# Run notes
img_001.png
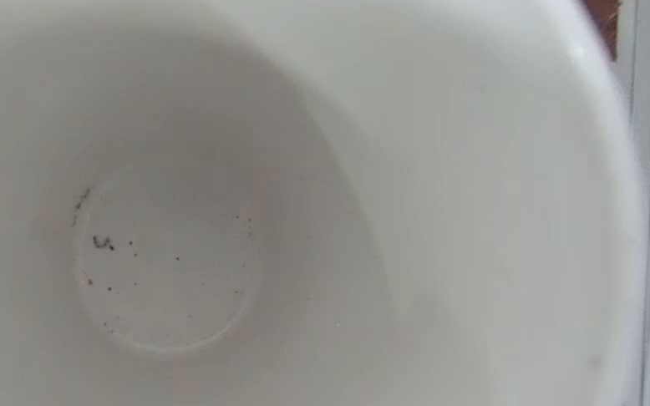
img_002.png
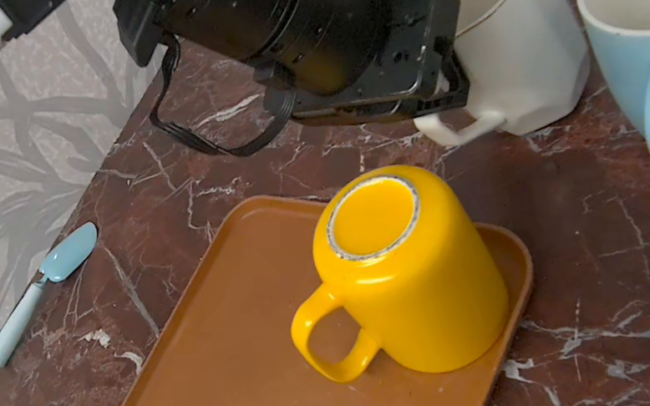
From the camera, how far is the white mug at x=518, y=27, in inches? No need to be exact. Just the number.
14
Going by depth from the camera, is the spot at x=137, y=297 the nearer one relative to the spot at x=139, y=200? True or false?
True.
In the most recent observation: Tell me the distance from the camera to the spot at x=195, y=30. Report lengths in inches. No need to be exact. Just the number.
9
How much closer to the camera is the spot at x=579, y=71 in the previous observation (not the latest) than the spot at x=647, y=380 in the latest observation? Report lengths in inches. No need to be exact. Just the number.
10
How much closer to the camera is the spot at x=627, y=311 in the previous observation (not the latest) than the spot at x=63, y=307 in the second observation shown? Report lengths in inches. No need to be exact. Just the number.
22
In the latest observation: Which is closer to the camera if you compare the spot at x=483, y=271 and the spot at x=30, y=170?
spot at x=483, y=271
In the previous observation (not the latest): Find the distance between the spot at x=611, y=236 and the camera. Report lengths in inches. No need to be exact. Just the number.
2
